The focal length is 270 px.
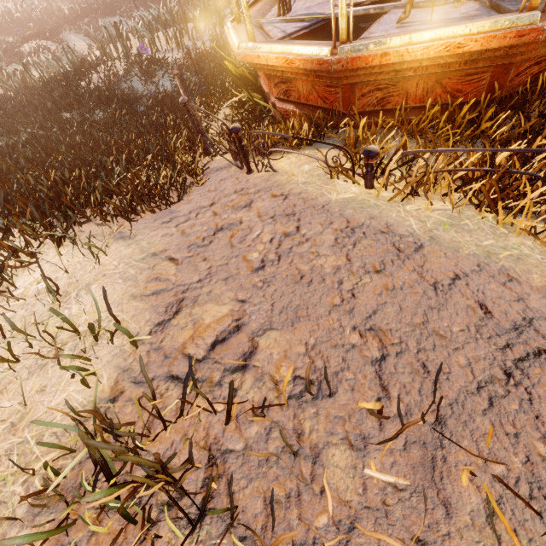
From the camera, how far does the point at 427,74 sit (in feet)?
11.8

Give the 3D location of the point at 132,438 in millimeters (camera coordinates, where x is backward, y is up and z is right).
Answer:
(-1307, -794, -672)

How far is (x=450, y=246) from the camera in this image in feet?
7.27

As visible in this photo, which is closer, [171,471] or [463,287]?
[171,471]

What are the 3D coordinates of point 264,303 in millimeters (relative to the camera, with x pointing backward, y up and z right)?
(-2047, -227, -61)

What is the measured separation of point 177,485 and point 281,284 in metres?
1.36

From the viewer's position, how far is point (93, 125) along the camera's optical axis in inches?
285

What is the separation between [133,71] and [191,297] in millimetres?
10089

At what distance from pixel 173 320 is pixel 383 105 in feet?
13.7

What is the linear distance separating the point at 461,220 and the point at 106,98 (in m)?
9.76

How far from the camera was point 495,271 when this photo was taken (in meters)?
1.95

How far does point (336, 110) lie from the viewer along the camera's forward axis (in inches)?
172

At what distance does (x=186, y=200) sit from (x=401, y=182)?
2.81 m

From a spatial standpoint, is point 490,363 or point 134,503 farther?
point 490,363

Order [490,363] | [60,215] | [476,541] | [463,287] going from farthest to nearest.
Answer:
1. [60,215]
2. [463,287]
3. [490,363]
4. [476,541]

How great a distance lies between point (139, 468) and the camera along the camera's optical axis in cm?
141

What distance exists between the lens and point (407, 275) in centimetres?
196

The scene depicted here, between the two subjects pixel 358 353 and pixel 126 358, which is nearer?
pixel 358 353

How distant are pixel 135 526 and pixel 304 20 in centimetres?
713

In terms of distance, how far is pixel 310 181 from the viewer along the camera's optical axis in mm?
3393

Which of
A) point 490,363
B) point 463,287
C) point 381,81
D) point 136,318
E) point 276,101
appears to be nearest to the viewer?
point 490,363

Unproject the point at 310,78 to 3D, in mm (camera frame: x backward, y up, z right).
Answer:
(-4191, 2980, 570)

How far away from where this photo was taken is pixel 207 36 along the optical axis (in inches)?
460
